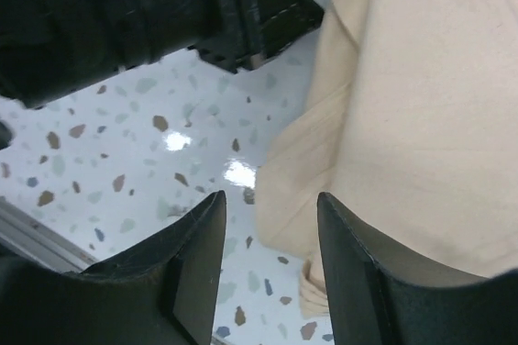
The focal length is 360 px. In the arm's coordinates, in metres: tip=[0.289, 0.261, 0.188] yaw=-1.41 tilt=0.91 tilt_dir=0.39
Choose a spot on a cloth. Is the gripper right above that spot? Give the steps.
Cloth: at (445, 156)
Where the gripper would land: (314, 182)
Gap right in the image ≈ 0.083 m
Gap up in the image ≈ 0.019 m
Image right, in the arm's axes = (cos(yaw), sin(yaw)) = (cos(-1.41), sin(-1.41)) = (0.160, -0.987)
Image up, in the arm's axes = (-sin(yaw), cos(yaw)) = (0.987, 0.160)
Move = gap right × image right + gap up × image up = 0.083 × (0.160, -0.987) + 0.019 × (0.987, 0.160) = (0.032, -0.079) m
Goal = tip + move = (0.289, 0.261) + (0.032, -0.079) = (0.321, 0.182) m
Distance to move = √(0.032² + (-0.079)²) = 0.085 m
Lined up (within 0.02 m)? 0.085 ≥ 0.02, so no
